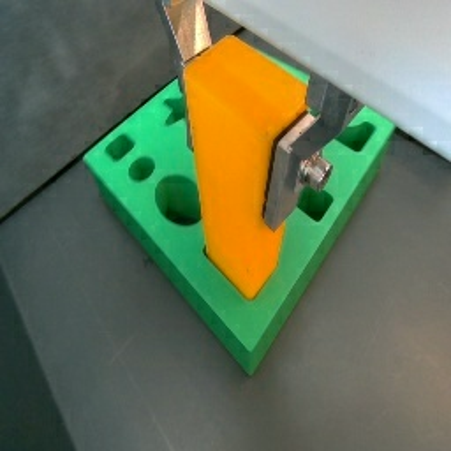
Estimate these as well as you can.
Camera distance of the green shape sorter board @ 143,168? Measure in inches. ~11.3 inches.
